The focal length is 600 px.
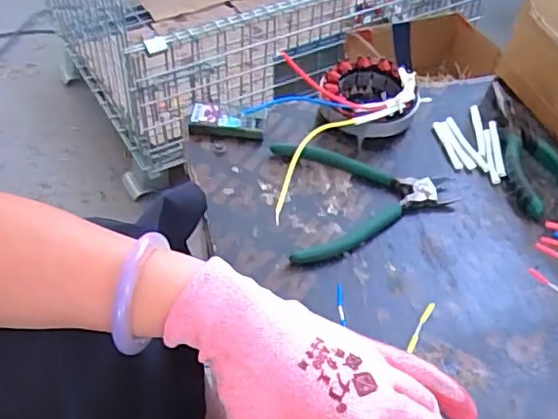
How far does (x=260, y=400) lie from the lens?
0.301m

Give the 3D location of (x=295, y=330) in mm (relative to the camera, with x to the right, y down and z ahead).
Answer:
(8, 63, 315)

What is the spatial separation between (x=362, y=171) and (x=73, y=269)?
10.47 inches

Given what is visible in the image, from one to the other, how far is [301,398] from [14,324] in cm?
17.7

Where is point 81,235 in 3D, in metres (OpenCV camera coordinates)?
(-0.114, 0.015, 0.342)

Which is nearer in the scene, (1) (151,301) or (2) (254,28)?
(1) (151,301)

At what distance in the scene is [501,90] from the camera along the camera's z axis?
22.70 inches

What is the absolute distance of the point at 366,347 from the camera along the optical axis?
0.333 metres

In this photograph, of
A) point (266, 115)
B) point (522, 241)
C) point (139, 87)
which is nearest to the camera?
point (522, 241)

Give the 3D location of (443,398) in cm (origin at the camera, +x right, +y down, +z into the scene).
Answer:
(9.0, 10.3, 33.7)

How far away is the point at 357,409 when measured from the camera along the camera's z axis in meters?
0.296

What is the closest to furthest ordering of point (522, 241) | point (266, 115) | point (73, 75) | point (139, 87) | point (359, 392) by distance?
point (359, 392) → point (522, 241) → point (266, 115) → point (139, 87) → point (73, 75)

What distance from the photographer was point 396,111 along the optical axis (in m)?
0.516

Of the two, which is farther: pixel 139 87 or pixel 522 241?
pixel 139 87

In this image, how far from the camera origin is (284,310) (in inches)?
12.93

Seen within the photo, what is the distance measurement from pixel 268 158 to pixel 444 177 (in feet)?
0.489

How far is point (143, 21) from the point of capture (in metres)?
1.512

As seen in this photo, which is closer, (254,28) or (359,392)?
(359,392)

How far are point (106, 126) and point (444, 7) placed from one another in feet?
2.552

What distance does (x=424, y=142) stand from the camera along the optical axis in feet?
1.808

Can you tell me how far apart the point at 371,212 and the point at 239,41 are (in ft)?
2.207

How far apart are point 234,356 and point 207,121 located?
0.915 ft

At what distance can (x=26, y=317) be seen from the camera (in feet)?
1.120
